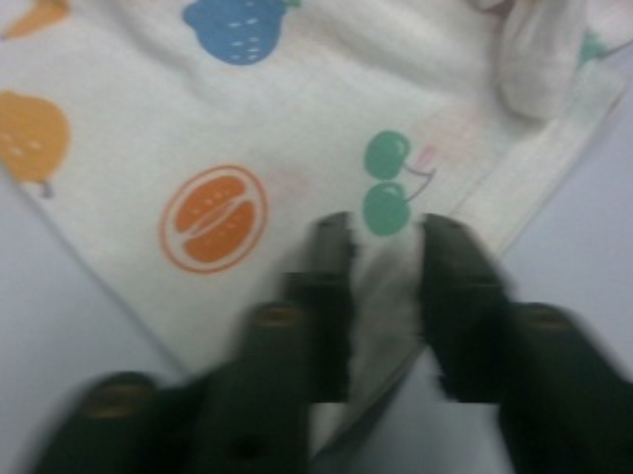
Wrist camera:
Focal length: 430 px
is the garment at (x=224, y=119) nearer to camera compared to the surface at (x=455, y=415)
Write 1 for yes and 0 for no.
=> 0
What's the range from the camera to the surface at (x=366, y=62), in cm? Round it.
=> 14cm.
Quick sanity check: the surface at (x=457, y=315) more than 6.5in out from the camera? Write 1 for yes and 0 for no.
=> 0
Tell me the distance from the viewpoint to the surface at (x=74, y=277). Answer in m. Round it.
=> 0.11m.
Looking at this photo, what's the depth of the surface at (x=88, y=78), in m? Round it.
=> 0.14m.
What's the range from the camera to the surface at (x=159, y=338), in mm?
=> 107mm.
